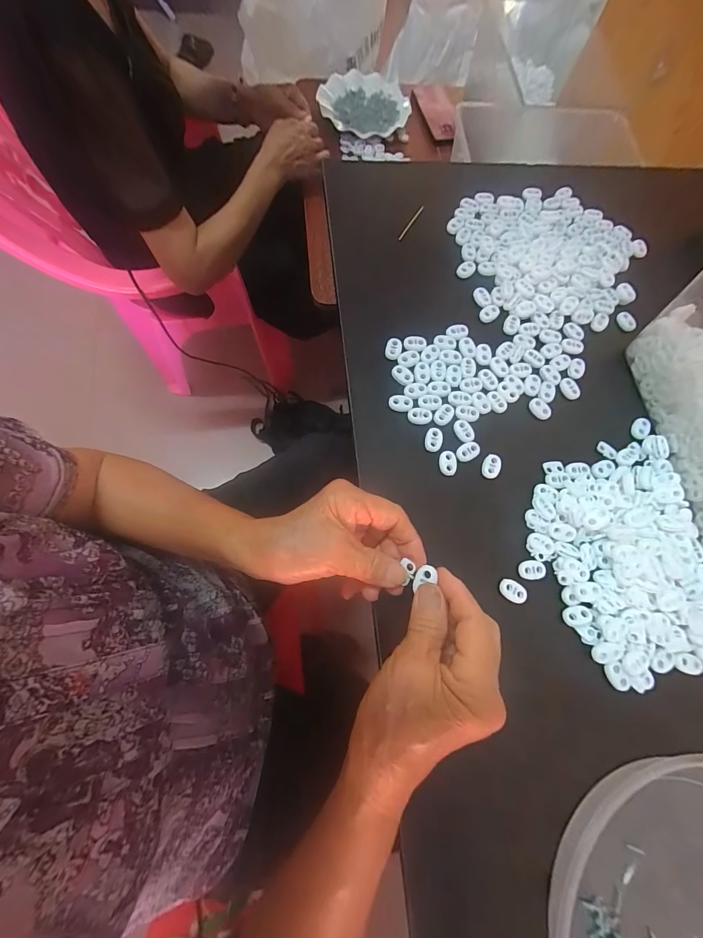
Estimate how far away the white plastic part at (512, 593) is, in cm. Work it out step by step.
Edge pixels: (499, 583), (526, 599)
Physical size ≈ 2.6 cm
Size in the image = √((526 - 499)² + (599 - 583)²) = 31 px
Focal length ≈ 350 px
Depth = focal length · physical size / size in the image = 350 · 2.6 / 31 = 29.4 cm
